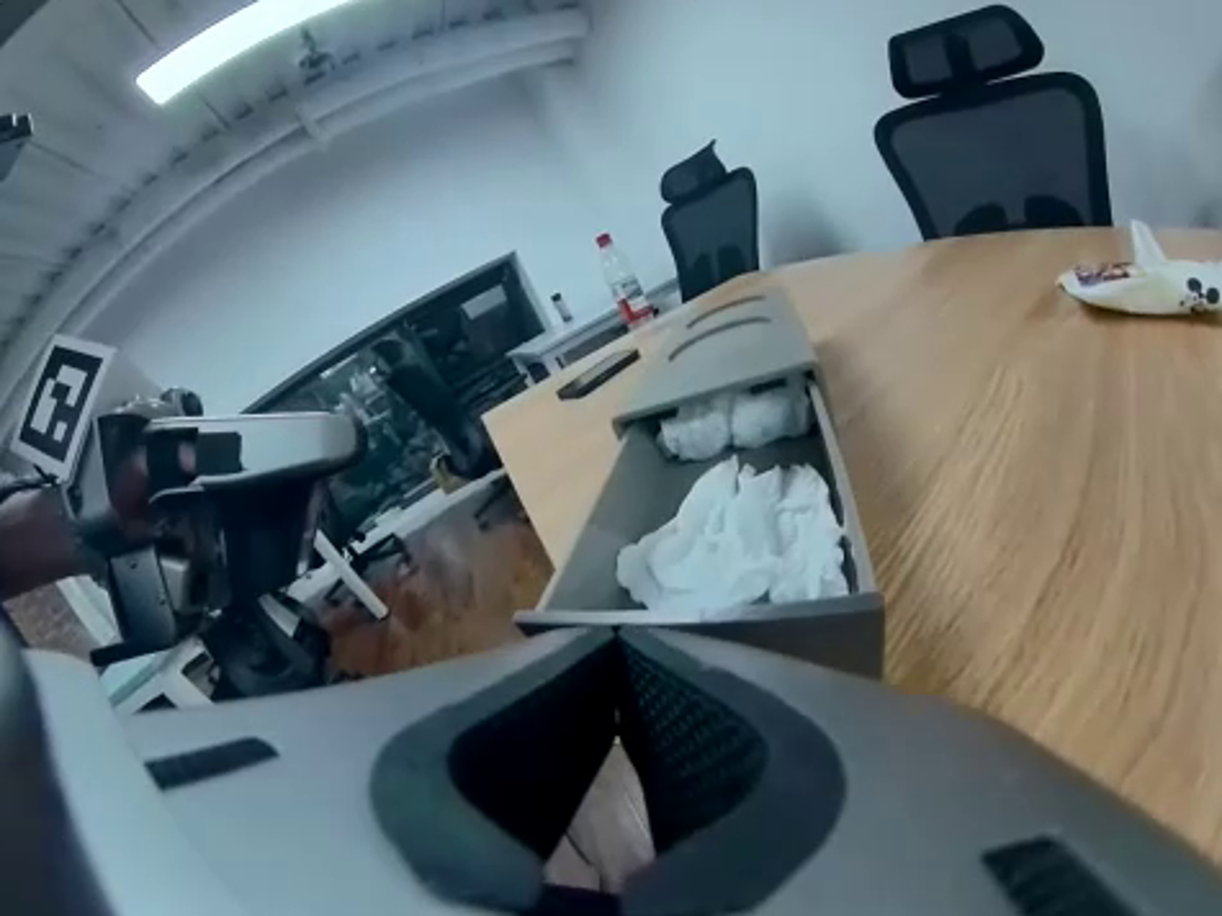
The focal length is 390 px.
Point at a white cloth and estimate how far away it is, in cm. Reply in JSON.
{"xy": [701, 430], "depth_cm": 20.8}
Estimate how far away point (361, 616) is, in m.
1.83
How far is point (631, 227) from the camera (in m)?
2.42
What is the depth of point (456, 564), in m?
1.89
